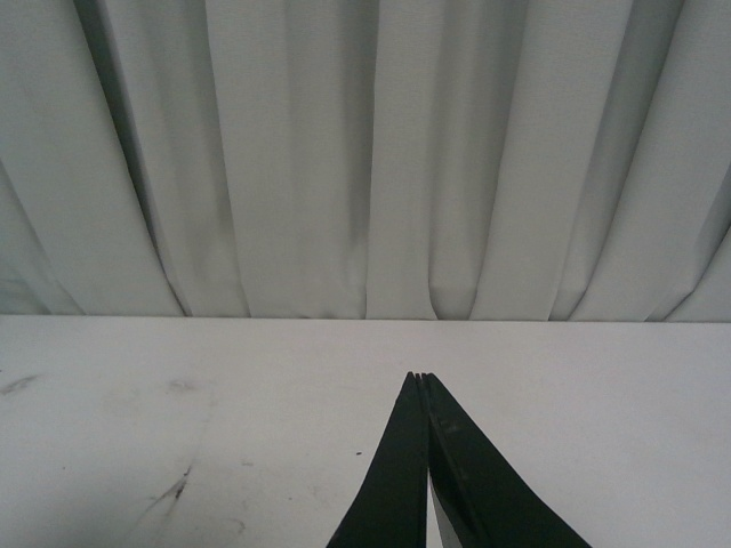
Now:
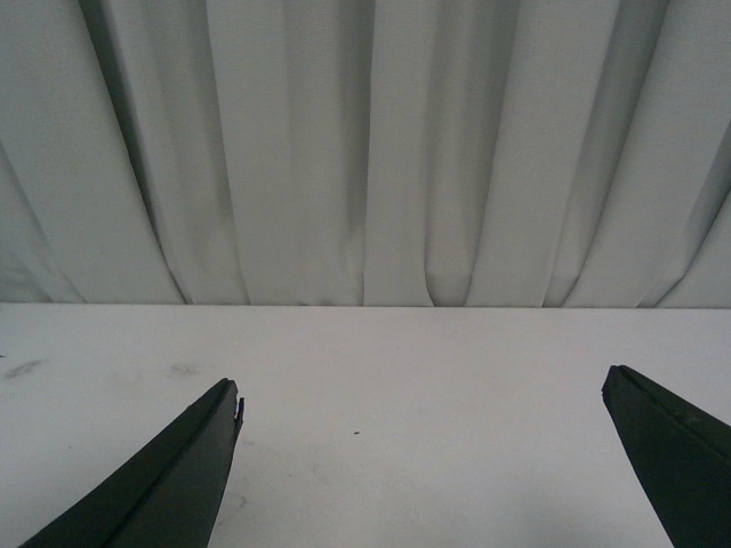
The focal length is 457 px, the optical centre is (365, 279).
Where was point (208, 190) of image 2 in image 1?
[208, 202]
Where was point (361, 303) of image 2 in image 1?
[363, 316]
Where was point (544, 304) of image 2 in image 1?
[550, 317]
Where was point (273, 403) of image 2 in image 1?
[273, 421]
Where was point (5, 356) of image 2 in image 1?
[0, 370]
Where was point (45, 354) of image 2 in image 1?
[41, 368]
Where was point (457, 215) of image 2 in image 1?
[462, 227]
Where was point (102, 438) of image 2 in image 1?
[97, 458]
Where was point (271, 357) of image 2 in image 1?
[271, 373]
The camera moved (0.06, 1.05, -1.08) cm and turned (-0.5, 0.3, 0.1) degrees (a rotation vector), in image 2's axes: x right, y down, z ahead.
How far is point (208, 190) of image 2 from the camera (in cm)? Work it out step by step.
Same point in image 1: (208, 202)
Lens distortion: small
Corrected for the turn = (208, 202) rotated by (0.5, -0.3, -0.1) degrees = (205, 198)
Shift in y = 198 - 190 = 8 px, too small to triangulate
Estimated depth ≈ 48.6 cm
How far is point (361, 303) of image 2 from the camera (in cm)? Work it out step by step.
Same point in image 1: (363, 316)
Lens distortion: small
Corrected for the turn = (363, 316) rotated by (0.5, -0.3, -0.1) degrees = (361, 312)
Shift in y = 312 - 303 = 9 px, too small to triangulate
Estimated depth ≈ 58.2 cm
